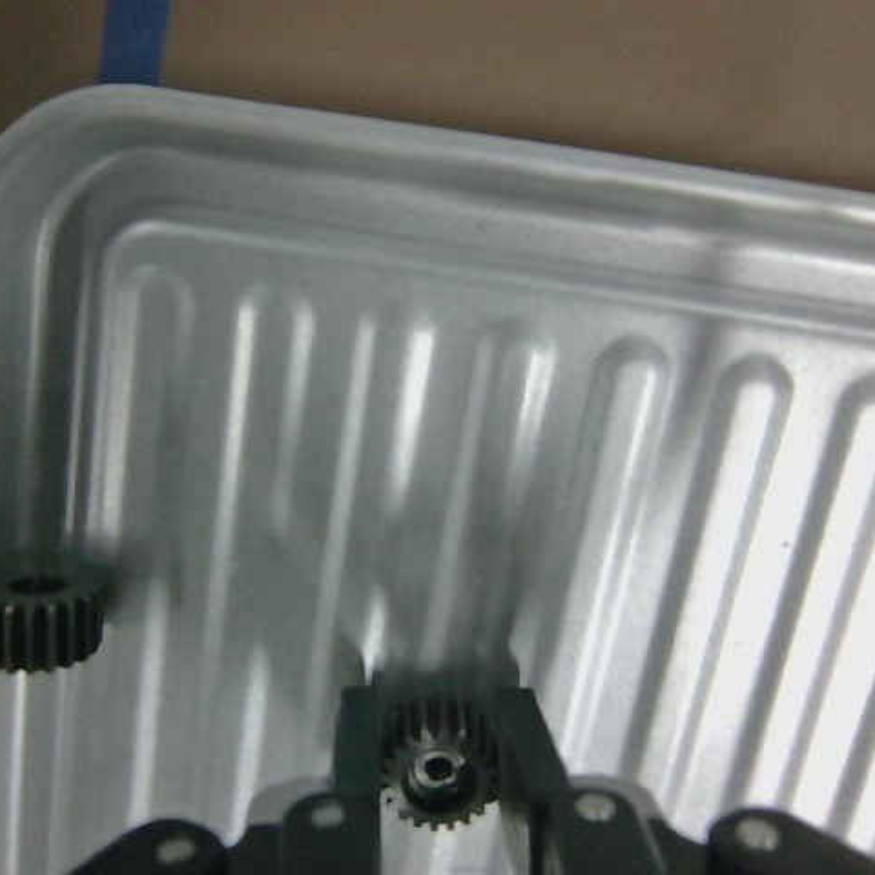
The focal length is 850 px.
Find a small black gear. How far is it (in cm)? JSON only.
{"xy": [35, 620], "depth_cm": 14.1}
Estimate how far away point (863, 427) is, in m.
0.14
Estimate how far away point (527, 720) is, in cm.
14.3
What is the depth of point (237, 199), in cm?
14.0
